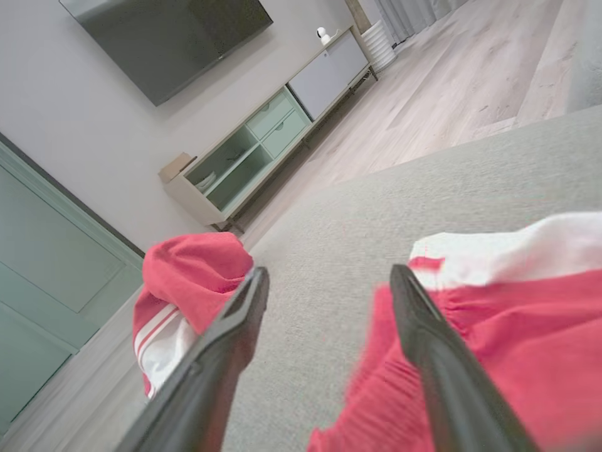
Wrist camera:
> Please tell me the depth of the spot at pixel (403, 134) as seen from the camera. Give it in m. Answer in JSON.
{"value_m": 1.49}
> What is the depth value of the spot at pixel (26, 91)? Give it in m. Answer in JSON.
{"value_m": 1.76}
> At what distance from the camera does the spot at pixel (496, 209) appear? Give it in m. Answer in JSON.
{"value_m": 0.20}
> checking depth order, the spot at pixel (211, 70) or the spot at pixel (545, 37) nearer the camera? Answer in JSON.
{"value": "spot at pixel (545, 37)"}
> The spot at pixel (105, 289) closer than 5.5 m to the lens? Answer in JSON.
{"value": true}
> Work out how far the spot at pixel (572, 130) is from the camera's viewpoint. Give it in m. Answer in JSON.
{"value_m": 0.22}
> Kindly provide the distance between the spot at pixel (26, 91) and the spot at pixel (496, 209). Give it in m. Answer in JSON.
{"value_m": 2.35}
